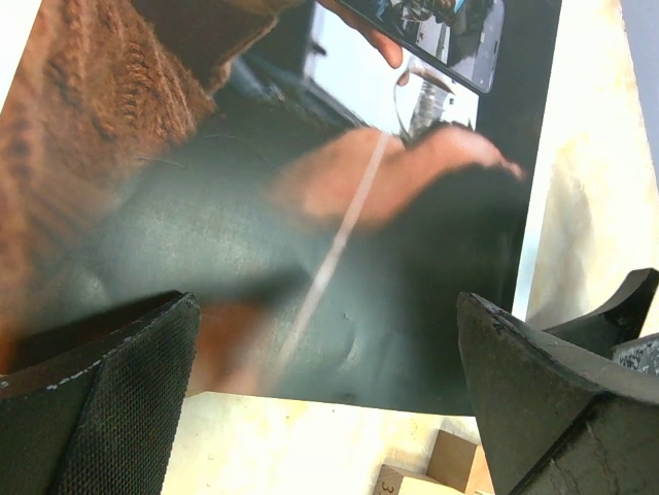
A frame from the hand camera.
- distance camera to the surface at (20, 193) (centimeters): 12.4
- sensor-to-surface at (165, 235) distance (centimeters): 15.0
- distance from camera to the surface at (575, 278) (centimeters): 33.9
- the surface at (207, 163) distance from viewpoint (centimeters): 15.7
